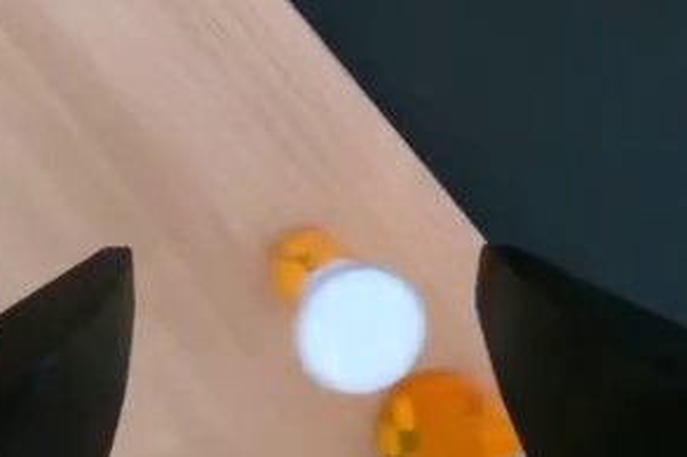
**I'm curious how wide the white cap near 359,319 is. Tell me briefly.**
The real-world width of the white cap near 359,319 is close to 26 mm.

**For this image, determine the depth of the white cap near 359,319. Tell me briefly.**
The white cap near 359,319 has a depth from the camera of 153 mm.

